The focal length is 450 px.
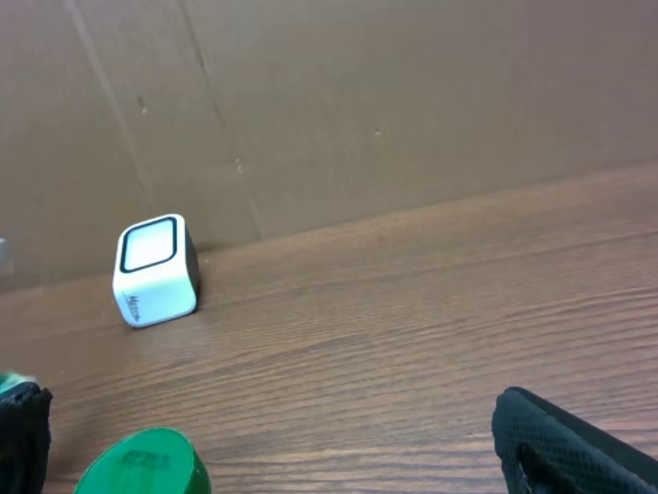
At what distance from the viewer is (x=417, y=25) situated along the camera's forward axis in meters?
0.528

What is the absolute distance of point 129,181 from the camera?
24.51 inches

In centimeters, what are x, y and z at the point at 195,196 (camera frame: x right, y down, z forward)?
(-19.5, -7.3, 63.0)

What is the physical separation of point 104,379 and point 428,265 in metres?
0.358

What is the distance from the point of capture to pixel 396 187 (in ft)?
2.026

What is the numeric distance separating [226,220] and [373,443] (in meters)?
0.424

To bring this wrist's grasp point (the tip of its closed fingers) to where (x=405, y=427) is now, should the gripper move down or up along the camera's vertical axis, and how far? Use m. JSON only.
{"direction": "down", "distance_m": 0.089}

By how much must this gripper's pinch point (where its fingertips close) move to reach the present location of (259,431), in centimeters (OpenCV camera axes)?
(-4.2, 10.5, 23.8)

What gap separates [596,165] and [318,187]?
0.356 m

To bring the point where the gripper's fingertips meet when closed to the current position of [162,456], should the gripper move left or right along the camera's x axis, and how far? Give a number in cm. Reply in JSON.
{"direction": "left", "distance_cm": 7.4}

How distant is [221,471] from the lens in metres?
0.308

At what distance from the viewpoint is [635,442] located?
27.0 cm

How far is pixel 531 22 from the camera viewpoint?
20.73 inches

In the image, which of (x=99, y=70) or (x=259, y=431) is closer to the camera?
(x=259, y=431)

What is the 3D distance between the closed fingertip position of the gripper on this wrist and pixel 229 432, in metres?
0.274

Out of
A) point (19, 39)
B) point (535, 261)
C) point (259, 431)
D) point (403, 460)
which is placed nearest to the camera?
point (403, 460)

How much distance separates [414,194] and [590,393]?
36.0cm

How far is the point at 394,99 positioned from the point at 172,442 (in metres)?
0.475

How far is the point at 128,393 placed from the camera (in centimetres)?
40.4

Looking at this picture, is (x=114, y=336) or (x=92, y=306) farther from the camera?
(x=92, y=306)

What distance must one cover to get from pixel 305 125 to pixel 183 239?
21.6 cm

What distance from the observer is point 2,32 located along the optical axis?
0.532 m

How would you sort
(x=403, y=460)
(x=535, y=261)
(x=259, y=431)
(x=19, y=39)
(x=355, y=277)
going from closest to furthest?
(x=403, y=460) → (x=259, y=431) → (x=535, y=261) → (x=355, y=277) → (x=19, y=39)

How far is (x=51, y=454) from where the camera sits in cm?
35.4

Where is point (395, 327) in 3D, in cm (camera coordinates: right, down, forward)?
(5.9, 7.2, 40.8)

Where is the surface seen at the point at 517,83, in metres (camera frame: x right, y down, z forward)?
(0.224, -0.197, 0.556)

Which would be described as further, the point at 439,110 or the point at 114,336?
the point at 439,110
